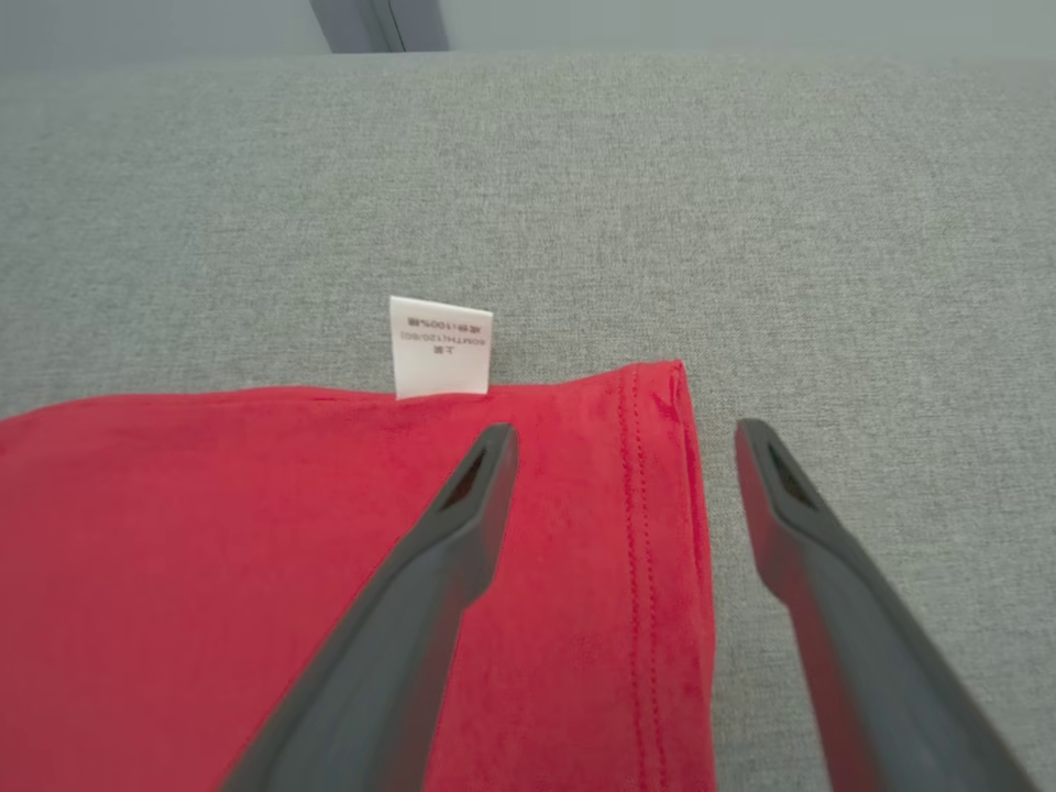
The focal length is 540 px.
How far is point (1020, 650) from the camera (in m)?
0.149
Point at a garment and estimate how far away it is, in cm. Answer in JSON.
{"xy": [147, 535], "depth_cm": 14.8}
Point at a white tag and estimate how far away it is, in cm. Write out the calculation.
Position in the image: (441, 333)
Edges: (392, 347), (491, 347)
Size in pixels = 491 − 392 = 99 px
Actual size ≈ 2.6 cm
Distance from the camera = focal length × actual size ÷ size in pixels = 540 × 2.6 ÷ 99 = 14.2 cm
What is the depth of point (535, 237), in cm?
19.4
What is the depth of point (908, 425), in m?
0.172
